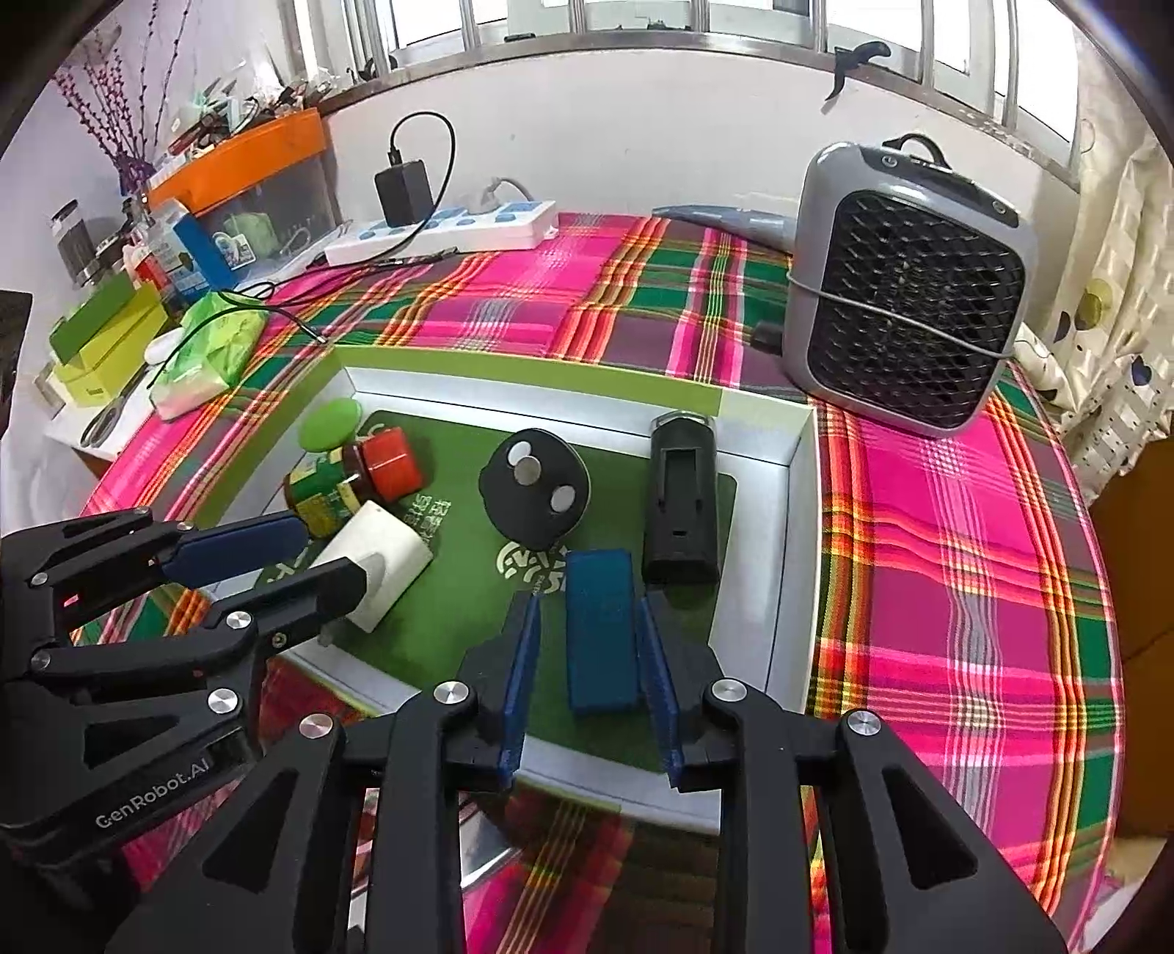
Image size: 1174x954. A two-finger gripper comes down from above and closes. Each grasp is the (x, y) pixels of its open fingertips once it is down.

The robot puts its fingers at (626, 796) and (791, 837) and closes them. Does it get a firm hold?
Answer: No

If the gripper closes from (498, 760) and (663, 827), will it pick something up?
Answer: Yes

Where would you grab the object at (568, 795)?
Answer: [[567, 834], [592, 754]]

